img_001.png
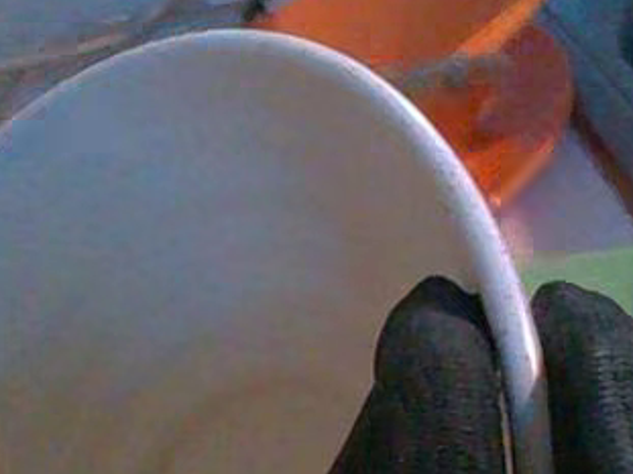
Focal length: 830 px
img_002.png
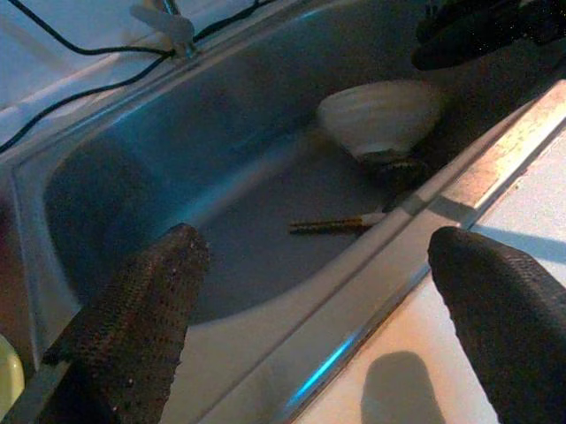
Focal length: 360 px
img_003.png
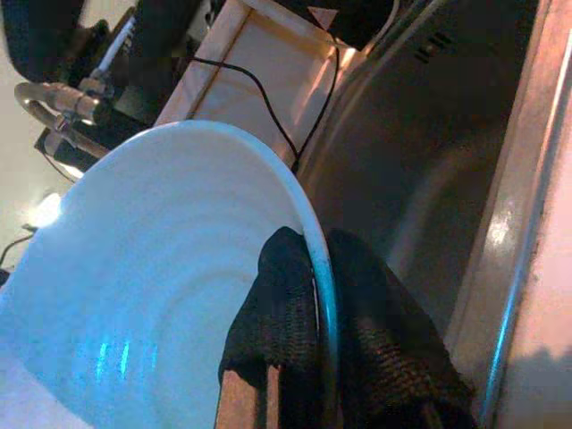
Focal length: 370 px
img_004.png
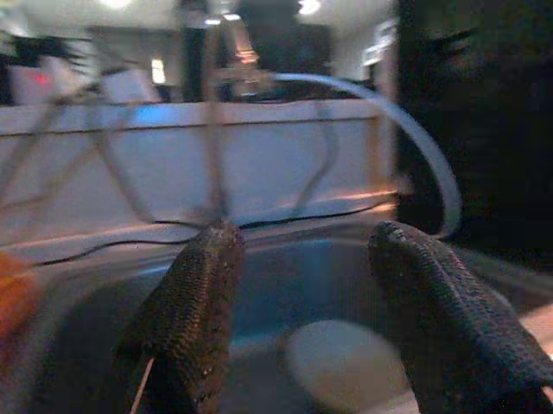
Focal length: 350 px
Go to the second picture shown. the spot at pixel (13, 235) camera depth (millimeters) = 267
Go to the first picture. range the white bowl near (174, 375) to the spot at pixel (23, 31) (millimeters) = 395
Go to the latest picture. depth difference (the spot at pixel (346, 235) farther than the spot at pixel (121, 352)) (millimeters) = 547
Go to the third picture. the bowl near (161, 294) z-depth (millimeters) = 167
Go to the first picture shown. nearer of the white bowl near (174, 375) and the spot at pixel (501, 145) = white bowl near (174, 375)
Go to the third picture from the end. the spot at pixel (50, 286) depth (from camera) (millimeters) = 212
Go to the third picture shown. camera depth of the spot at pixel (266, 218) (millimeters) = 127
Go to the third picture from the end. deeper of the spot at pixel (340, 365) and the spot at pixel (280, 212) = spot at pixel (280, 212)
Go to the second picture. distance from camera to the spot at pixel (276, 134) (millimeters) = 505
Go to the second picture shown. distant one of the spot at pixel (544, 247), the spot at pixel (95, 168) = spot at pixel (95, 168)
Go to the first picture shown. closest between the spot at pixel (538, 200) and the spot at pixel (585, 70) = spot at pixel (538, 200)
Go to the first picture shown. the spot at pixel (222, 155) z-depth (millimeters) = 148
